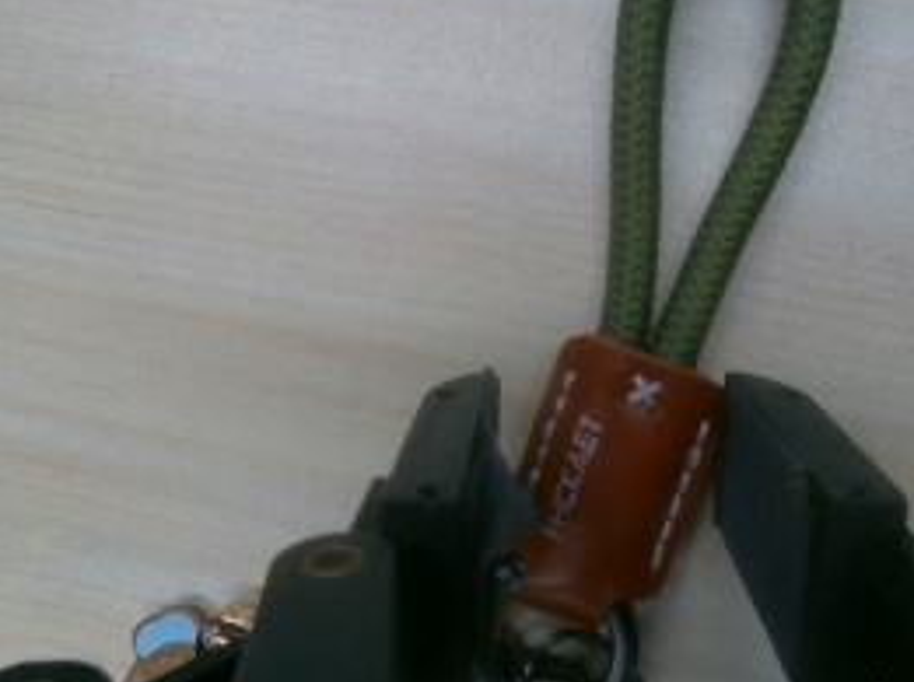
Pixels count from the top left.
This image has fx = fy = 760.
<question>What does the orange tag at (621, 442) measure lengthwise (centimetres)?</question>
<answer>About 3.4 cm</answer>
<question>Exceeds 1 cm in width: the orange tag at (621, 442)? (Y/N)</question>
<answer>Y</answer>
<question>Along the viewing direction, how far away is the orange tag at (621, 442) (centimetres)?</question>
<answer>About 9.2 cm</answer>
